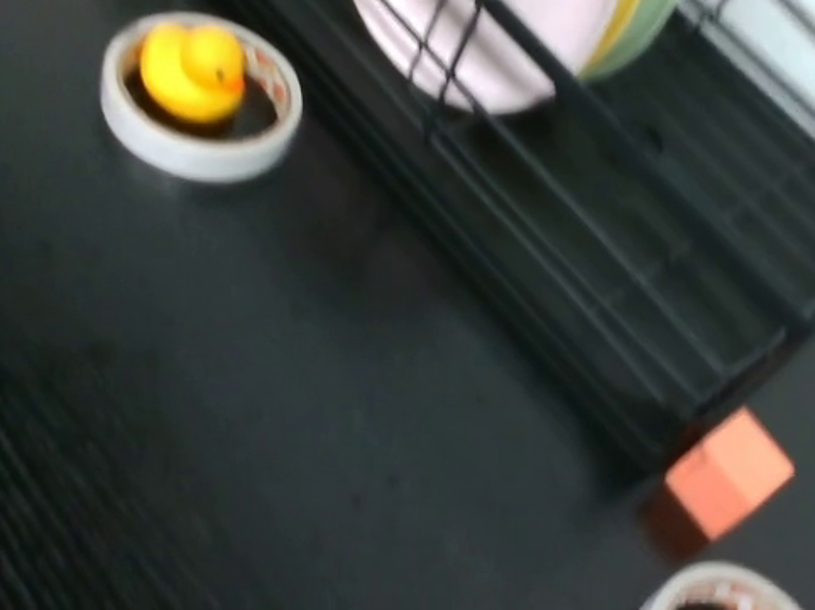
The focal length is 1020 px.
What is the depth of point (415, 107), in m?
0.556
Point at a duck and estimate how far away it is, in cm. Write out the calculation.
Pixel: (191, 65)
Opposite edges: (141, 74), (244, 74)
Size in pixels = 244 - 141 = 103 px
Physical size ≈ 4.7 cm
Depth = focal length × physical size / size in pixels = 1020 × 4.7 / 103 = 46.5 cm
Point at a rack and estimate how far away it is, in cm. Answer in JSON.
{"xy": [727, 188], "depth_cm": 64.3}
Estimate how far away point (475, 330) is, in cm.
50.2
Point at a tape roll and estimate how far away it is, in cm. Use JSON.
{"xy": [191, 157], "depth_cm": 47.7}
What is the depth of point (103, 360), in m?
0.406
